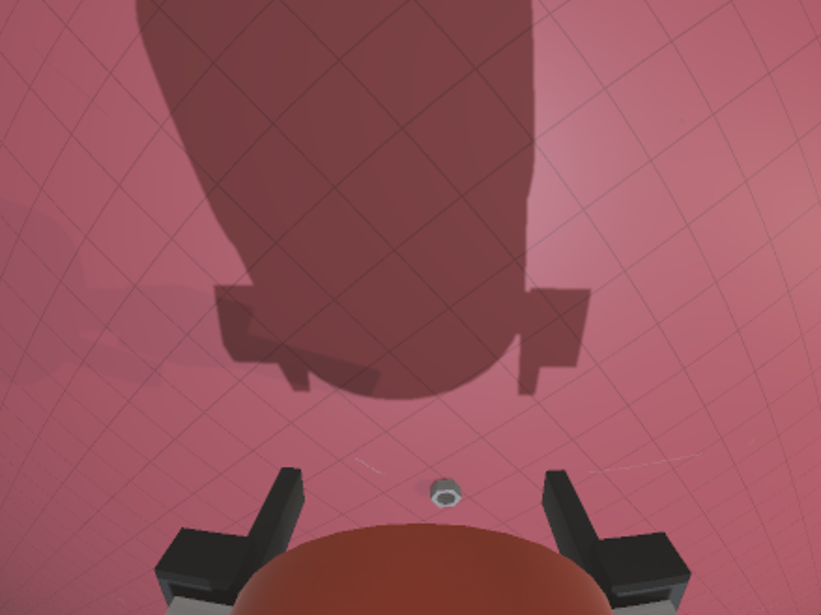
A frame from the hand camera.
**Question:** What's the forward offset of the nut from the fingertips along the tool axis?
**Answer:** About 4.7 centimeters

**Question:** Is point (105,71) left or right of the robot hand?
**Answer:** Left

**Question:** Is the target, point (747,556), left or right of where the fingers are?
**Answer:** Right

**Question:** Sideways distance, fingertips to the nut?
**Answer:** Right: 0.8 centimeters

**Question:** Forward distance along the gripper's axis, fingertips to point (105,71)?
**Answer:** About 0.7 centimeters

